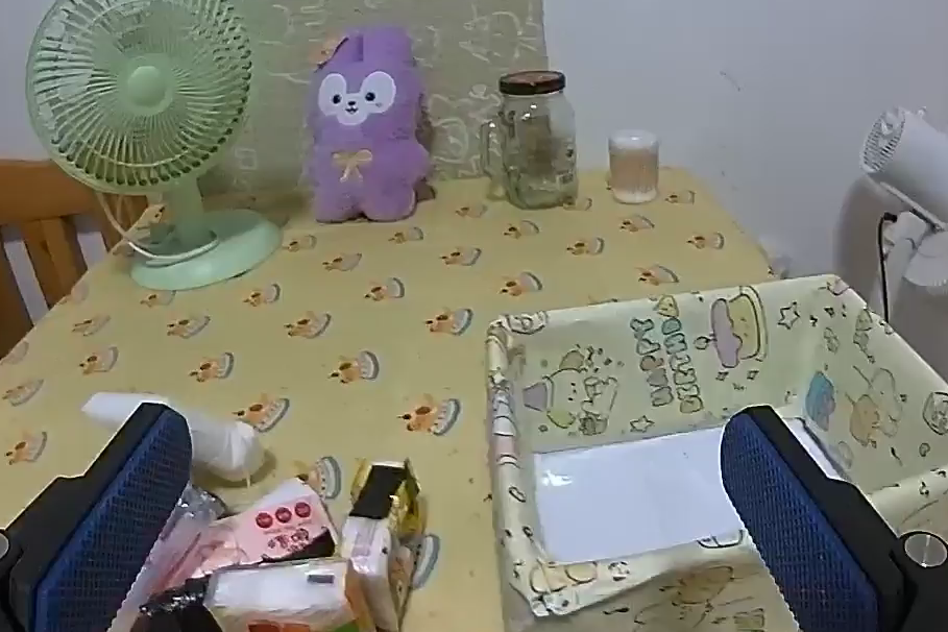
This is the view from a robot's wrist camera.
Prompt: Which horizontal direction does the small cup take toward the green desk fan in this image, right or left?
Response: left

Prompt: in the frame, does the purple plush toy sit left or right of the small cup?
Response: left

Prompt: Is the purple plush toy narrow enough relative to a 26 centimeters gripper opening? True or false?
Response: true

